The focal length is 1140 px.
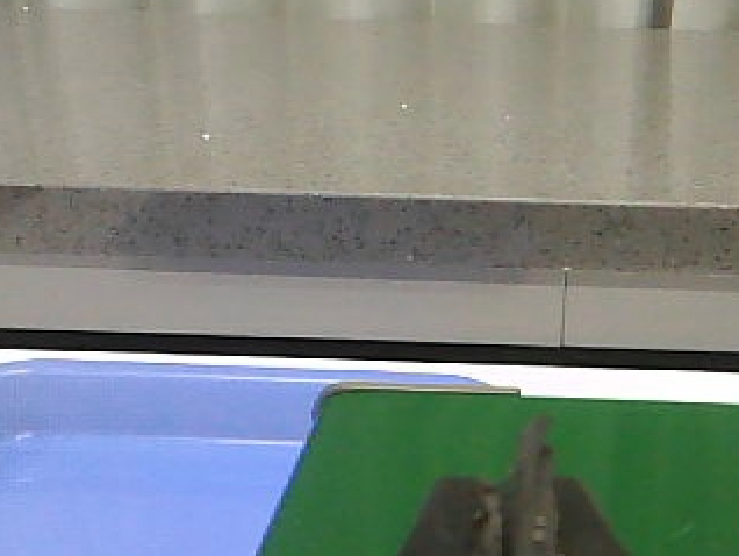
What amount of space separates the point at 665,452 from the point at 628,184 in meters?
0.248

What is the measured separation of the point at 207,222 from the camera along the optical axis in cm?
62.0

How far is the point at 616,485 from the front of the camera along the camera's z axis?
1.245 ft

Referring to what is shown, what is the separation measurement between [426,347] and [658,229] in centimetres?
14.7

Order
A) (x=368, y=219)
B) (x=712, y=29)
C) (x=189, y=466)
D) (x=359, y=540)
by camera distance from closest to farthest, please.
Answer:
(x=359, y=540) → (x=189, y=466) → (x=368, y=219) → (x=712, y=29)

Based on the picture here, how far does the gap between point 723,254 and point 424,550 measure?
20.58 inches

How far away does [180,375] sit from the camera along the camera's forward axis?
54.7 cm

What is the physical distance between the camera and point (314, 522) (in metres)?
0.364

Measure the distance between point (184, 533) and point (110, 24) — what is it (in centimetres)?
73.4

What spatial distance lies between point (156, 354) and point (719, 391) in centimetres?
31.0

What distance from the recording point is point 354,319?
638mm

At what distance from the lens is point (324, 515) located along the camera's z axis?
0.367 metres

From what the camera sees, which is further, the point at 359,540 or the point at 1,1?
the point at 1,1

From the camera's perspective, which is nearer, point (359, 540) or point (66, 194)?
point (359, 540)

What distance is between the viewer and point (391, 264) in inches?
24.36

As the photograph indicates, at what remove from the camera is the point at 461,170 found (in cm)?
64.6

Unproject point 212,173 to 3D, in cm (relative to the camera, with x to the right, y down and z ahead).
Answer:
(-8.5, -5.7, 64.2)

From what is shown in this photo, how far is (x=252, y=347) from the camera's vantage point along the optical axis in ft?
2.146

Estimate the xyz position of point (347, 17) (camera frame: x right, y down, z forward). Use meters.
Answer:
(-0.021, -0.259, 1.150)

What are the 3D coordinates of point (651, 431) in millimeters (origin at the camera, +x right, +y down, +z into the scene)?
(104, 57, 412)

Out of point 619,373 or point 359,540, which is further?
point 619,373

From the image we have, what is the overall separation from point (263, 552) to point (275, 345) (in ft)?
1.013

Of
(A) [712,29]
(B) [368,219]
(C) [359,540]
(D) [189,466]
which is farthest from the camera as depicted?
(A) [712,29]
